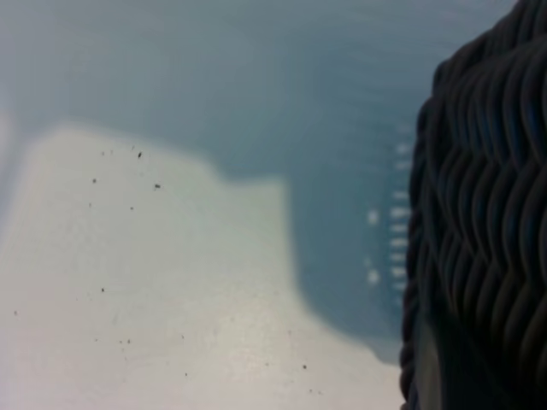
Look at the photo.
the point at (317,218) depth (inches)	7
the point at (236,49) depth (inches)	7
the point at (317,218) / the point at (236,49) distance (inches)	3
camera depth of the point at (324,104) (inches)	7
